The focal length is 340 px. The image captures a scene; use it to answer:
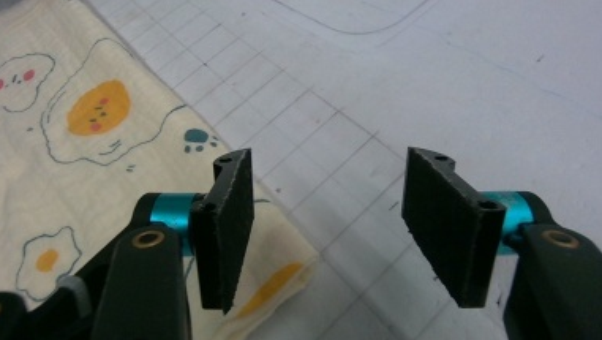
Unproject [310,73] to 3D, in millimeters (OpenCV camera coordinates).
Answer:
(4, -46, 162)

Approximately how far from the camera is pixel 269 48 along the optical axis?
175mm

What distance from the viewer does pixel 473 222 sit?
68mm

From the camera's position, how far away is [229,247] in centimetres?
7.3

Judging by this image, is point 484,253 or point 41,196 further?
point 41,196

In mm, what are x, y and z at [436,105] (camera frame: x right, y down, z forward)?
(55, -27, 141)

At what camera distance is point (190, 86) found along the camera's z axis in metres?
0.17

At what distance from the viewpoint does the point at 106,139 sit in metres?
0.16

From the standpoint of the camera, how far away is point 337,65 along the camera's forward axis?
161mm

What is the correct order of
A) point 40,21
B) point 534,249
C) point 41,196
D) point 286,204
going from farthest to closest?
point 40,21
point 41,196
point 286,204
point 534,249

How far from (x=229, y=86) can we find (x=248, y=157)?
0.276 feet

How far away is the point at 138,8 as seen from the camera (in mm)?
219

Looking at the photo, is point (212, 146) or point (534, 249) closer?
point (534, 249)

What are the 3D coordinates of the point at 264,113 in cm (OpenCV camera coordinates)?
(-1.7, -2.6, 15.6)

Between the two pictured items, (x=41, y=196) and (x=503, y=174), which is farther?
(x=41, y=196)

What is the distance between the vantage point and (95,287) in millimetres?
64

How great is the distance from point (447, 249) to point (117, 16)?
24.1cm

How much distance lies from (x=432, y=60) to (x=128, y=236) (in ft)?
0.46

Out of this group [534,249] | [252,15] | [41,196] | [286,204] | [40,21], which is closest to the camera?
[534,249]

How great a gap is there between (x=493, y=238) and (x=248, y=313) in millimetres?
75

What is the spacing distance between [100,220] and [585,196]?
0.591 ft

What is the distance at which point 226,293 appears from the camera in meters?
0.07

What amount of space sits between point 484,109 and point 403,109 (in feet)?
0.10
